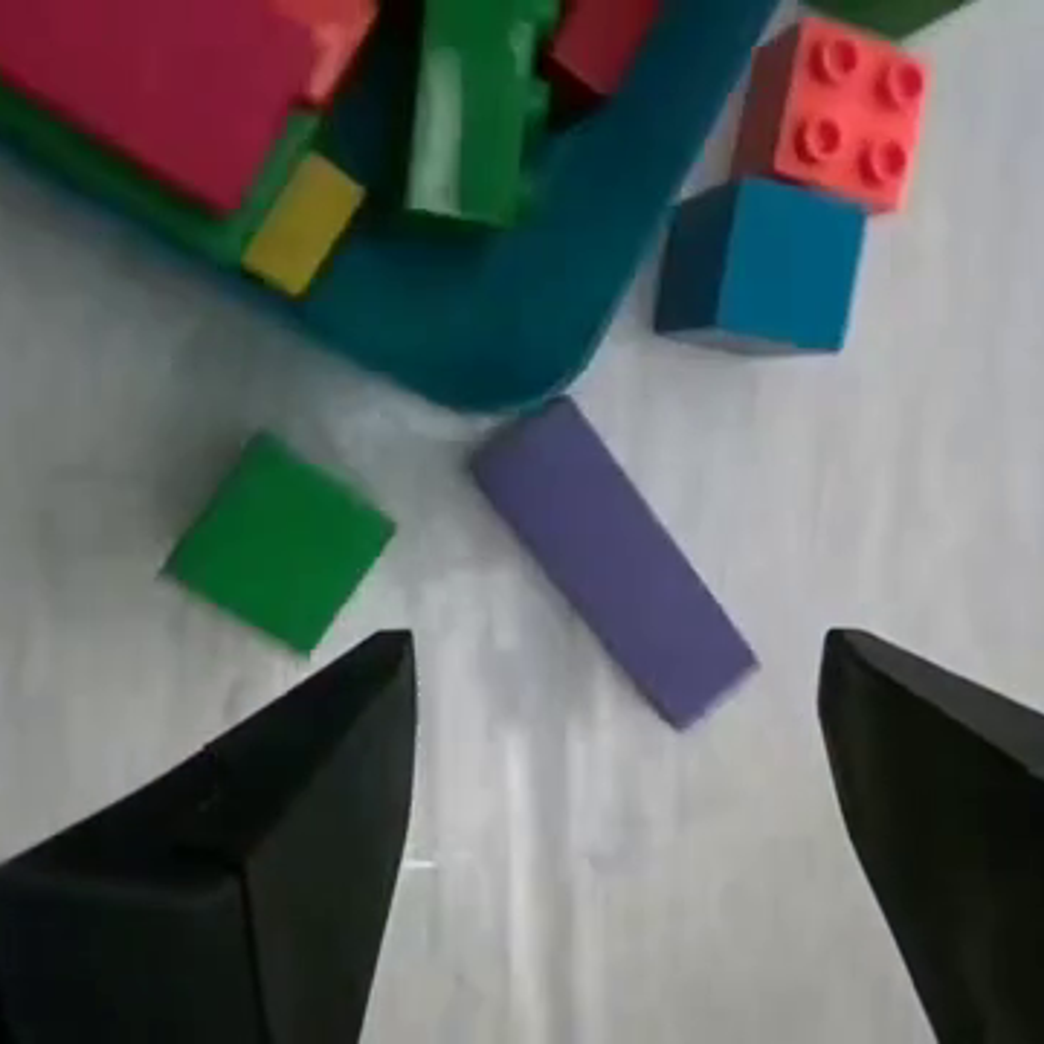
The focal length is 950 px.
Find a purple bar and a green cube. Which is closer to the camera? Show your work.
Purple bar: at (613, 601), depth ≈ 21.0 cm
Green cube: at (276, 540), depth ≈ 17.0 cm
Comparison: 17.0 < 21.0
Closer: green cube
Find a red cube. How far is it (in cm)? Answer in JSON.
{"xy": [842, 108], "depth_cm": 20.0}
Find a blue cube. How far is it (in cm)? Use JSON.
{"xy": [761, 262], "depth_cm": 19.0}
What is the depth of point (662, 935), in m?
0.242
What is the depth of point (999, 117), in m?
0.237
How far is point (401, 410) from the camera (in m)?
0.203
